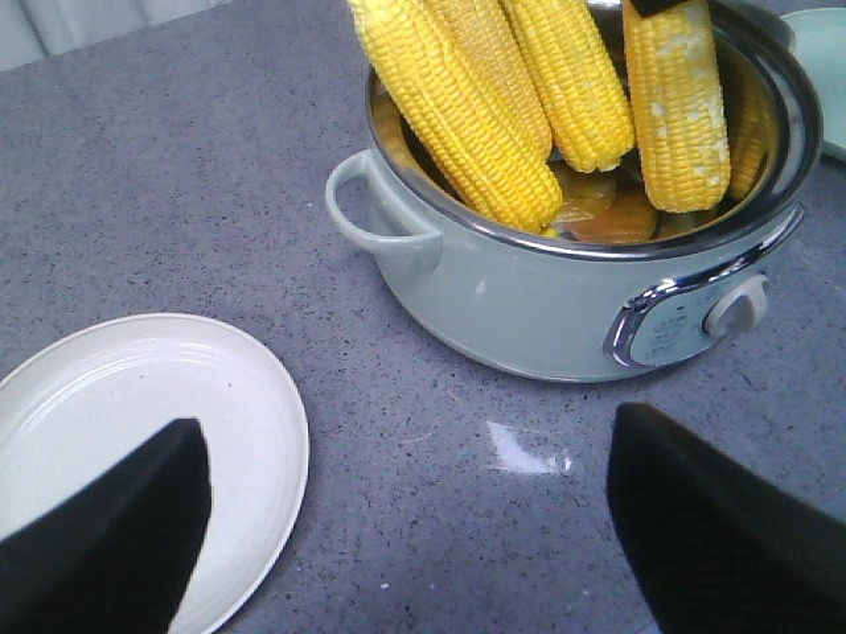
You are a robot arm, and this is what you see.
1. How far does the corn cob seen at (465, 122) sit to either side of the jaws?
3.4 cm to the right.
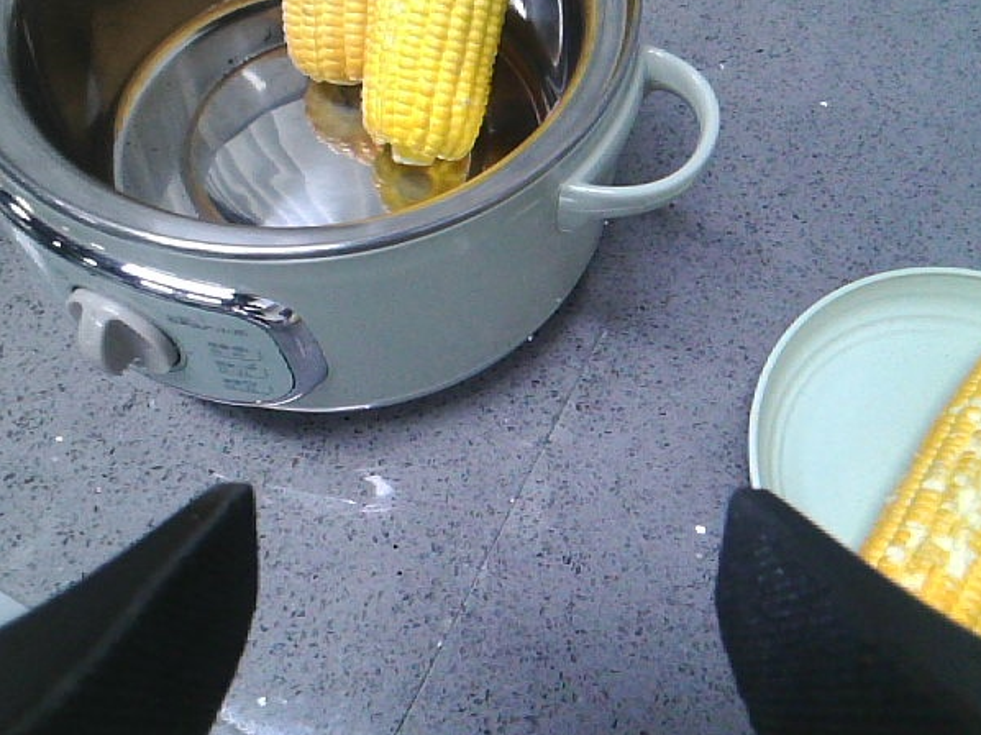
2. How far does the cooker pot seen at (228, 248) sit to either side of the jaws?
7.8 cm to the left.
